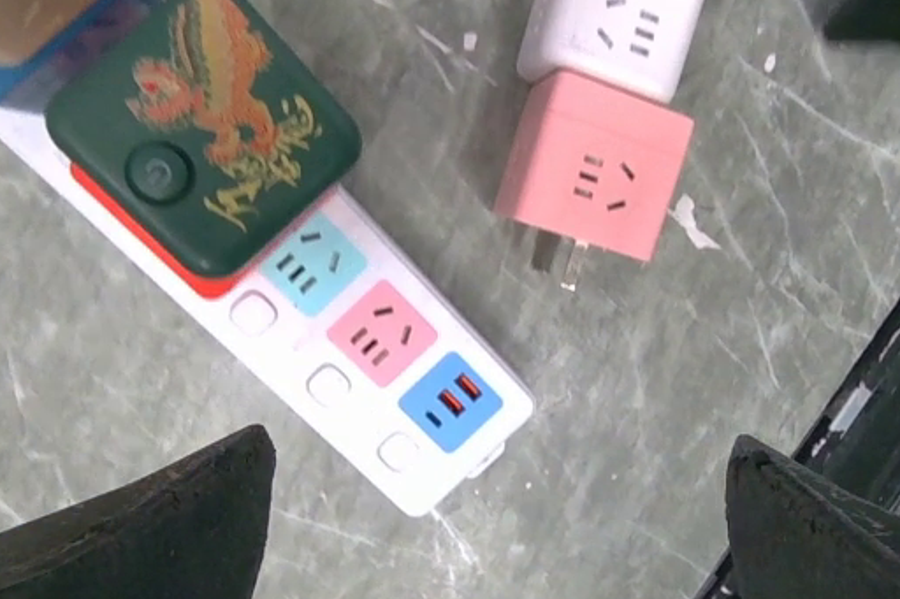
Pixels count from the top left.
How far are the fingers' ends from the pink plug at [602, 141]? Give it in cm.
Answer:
Roughly 17.5 cm.
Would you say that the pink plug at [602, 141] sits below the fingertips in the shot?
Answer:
No.
